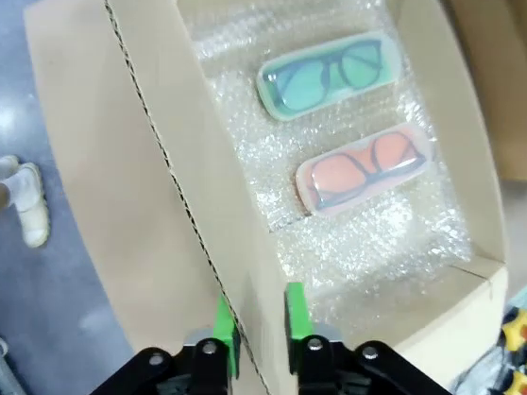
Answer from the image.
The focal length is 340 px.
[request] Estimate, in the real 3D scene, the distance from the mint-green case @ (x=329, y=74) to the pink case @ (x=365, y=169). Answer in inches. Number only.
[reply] 4.3
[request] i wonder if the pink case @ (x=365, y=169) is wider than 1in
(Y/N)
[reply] Y
